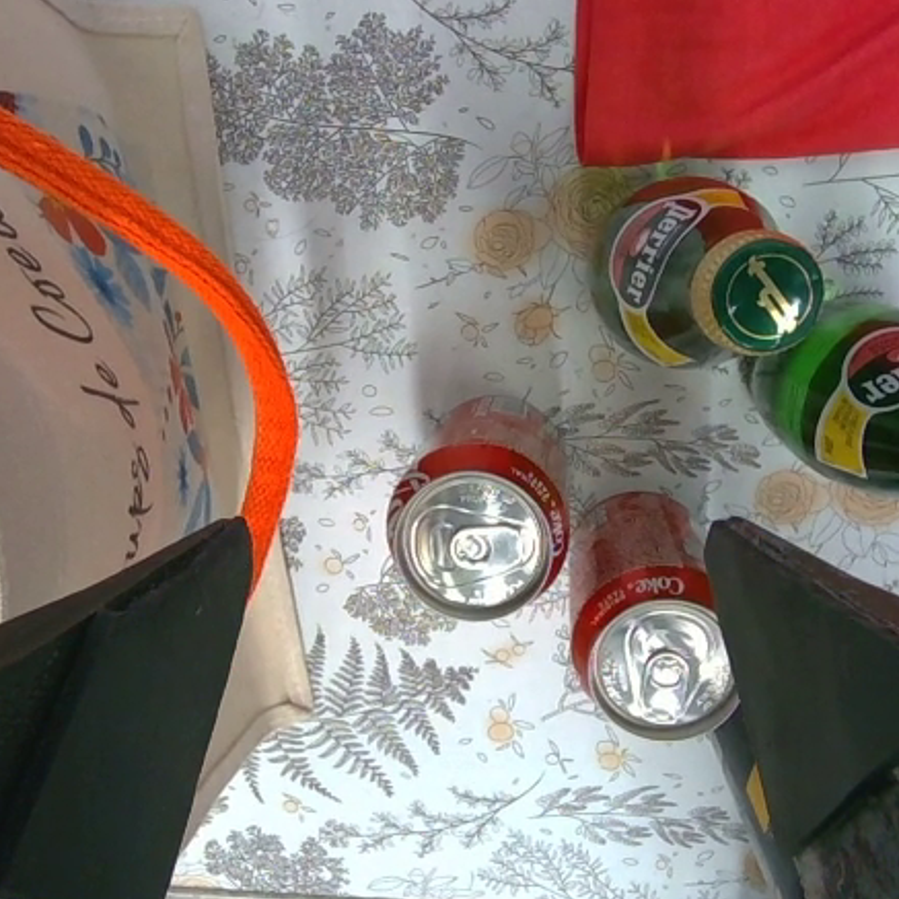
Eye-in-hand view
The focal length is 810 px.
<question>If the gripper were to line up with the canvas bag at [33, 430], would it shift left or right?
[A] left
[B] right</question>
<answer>[A] left</answer>
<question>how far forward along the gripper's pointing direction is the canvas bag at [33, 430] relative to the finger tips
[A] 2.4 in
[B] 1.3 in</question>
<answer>[B] 1.3 in</answer>
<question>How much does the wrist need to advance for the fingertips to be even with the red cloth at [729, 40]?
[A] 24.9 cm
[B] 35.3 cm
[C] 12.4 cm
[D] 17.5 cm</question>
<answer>[A] 24.9 cm</answer>
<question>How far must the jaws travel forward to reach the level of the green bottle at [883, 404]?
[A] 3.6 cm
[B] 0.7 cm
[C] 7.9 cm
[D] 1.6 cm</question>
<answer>[C] 7.9 cm</answer>
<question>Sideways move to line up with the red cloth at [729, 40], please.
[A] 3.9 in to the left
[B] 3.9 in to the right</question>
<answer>[B] 3.9 in to the right</answer>
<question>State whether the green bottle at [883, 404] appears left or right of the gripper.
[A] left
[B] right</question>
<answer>[B] right</answer>
